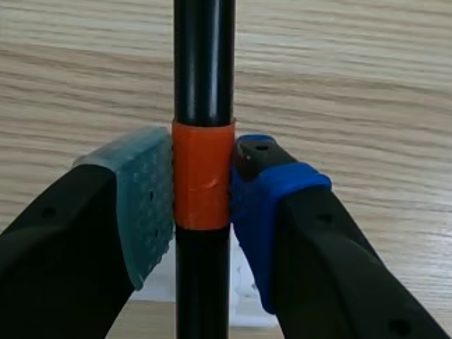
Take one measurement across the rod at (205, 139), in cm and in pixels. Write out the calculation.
True size ≈ 1.3 cm
Edge pixels: (172, 139), (233, 139)
Size in the image = 233 − 172 = 61 px
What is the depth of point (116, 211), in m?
0.098
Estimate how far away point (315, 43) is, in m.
0.241
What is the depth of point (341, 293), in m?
0.071
